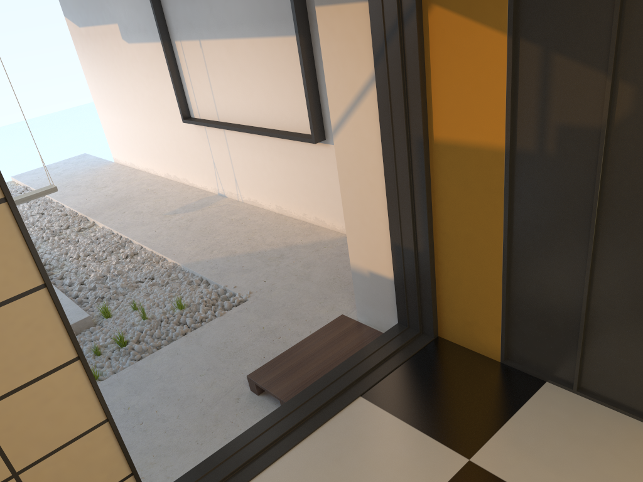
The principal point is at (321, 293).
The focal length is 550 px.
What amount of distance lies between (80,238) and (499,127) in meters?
4.34

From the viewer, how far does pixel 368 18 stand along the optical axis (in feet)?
7.58

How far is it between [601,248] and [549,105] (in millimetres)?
550

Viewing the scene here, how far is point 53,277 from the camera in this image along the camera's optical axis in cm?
468

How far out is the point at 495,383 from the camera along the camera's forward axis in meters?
2.51

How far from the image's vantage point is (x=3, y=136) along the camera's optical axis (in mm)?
14268

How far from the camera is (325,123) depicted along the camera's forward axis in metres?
4.03

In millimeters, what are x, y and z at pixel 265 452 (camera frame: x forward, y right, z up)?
(2345, -235, -675)

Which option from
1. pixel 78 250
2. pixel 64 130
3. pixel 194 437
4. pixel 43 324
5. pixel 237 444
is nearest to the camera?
pixel 43 324

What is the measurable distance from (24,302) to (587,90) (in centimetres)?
186

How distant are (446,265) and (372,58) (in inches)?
38.6

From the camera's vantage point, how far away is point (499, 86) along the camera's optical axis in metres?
2.01

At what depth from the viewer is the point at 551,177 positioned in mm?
2047

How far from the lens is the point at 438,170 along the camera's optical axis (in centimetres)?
239

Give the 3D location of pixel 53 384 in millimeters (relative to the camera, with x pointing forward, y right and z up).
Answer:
(1675, -809, -275)

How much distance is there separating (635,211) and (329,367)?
5.08 feet

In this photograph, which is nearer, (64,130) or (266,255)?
(266,255)

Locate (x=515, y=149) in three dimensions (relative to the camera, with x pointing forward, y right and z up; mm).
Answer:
(2102, 735, 548)

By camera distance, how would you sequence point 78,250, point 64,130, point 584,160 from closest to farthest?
point 584,160
point 78,250
point 64,130

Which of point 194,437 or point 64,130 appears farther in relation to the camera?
point 64,130

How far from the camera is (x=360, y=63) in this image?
8.05 feet

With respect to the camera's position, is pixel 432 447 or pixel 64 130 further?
pixel 64 130

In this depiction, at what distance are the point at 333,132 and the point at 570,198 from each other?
1229mm
